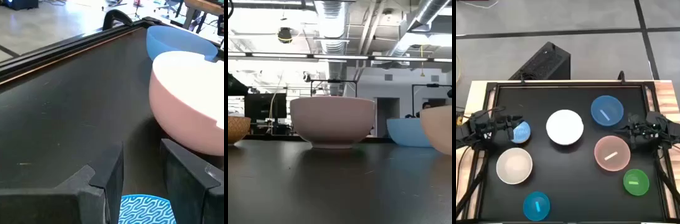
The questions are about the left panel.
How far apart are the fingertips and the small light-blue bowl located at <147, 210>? 12.6cm
